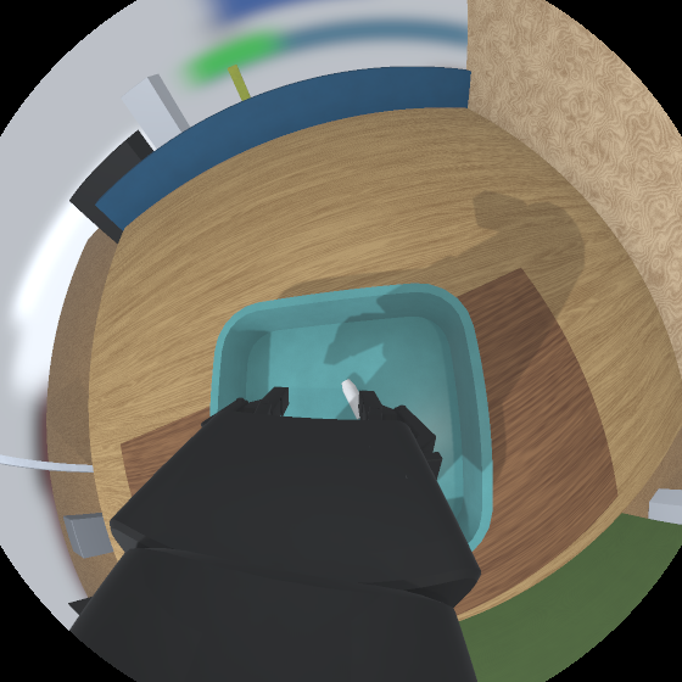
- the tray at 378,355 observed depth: 21 cm.
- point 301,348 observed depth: 22 cm.
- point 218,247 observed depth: 30 cm.
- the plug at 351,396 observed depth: 19 cm.
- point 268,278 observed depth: 26 cm.
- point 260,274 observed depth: 26 cm.
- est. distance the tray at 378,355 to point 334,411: 6 cm.
